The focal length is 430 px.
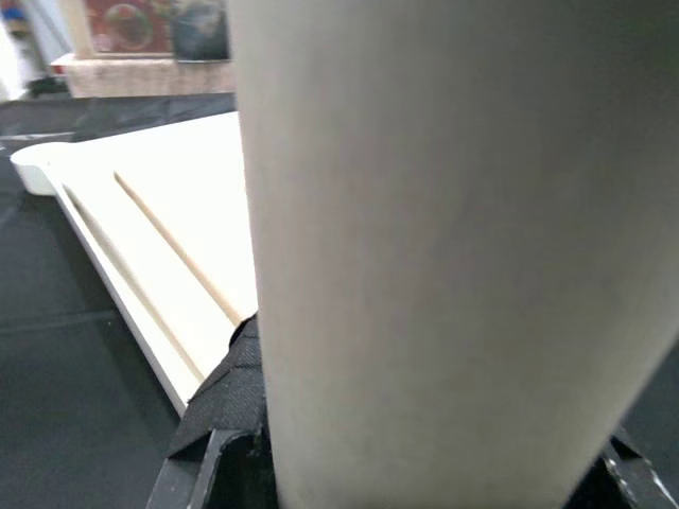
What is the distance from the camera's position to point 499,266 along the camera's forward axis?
44 mm

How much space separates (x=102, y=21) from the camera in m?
0.899

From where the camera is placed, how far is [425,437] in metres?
0.056

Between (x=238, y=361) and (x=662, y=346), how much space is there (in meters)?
0.062

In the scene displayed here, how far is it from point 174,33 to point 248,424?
103.9cm

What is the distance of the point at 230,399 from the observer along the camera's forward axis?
6.7 cm

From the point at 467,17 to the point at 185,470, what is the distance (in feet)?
0.213

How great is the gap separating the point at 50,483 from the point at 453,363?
0.233 metres

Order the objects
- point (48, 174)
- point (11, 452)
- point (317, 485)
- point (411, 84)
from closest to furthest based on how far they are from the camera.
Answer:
1. point (411, 84)
2. point (317, 485)
3. point (11, 452)
4. point (48, 174)

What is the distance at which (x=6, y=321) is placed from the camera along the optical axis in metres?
0.284

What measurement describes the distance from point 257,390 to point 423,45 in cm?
5.5

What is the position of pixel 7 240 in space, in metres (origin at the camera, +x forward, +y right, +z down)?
(0.357, -0.281, -0.009)

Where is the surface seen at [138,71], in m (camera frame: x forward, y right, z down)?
(0.931, -0.445, -0.394)

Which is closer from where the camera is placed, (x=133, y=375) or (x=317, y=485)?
(x=317, y=485)

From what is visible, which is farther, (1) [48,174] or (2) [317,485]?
(1) [48,174]

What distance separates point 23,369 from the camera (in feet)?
0.829

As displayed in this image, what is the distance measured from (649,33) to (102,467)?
0.254m

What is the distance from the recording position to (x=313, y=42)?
0.128 ft

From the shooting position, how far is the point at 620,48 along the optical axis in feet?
0.114

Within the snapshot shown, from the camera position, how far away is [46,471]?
0.672 feet

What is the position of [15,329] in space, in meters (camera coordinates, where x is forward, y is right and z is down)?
(0.279, -0.214, 0.051)

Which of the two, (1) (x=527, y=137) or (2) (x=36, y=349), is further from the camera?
(2) (x=36, y=349)

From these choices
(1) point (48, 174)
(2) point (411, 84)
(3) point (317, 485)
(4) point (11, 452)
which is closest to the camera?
(2) point (411, 84)
